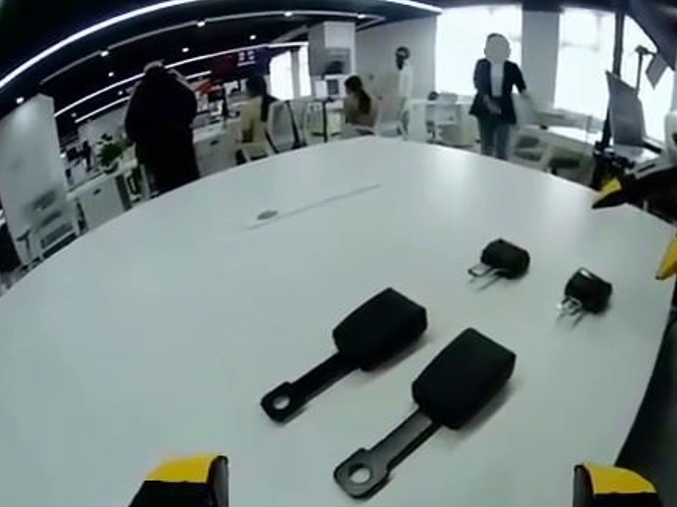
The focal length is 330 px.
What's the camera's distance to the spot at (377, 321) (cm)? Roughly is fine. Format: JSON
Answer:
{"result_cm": 27}
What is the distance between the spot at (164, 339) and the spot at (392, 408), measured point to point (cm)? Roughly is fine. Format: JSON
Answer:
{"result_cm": 25}
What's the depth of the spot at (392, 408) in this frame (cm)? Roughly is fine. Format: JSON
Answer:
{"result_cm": 22}
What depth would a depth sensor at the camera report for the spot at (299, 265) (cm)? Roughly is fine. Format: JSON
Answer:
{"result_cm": 41}
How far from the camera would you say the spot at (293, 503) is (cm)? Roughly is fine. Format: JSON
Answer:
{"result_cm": 17}
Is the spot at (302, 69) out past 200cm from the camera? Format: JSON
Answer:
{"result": true}
